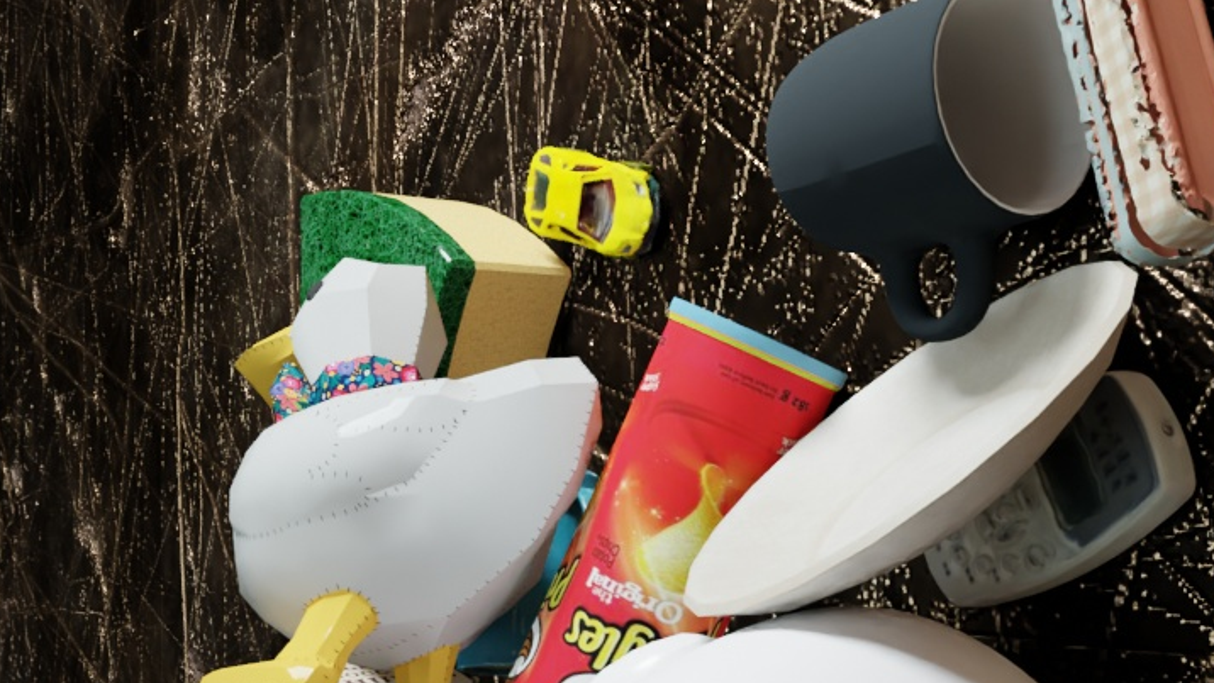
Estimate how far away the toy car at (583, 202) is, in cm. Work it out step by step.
Opposite edges: (524, 186), (659, 219)
Real size ~ 7.1 cm
Apparent size = sqrt((659 - 524)**2 + (219 - 186)**2) = 139 px
Focal length ~ 1560 px
Distance from the camera = focal length * real size / apparent size = 1560 * 7.1 / 139 = 79.7 cm
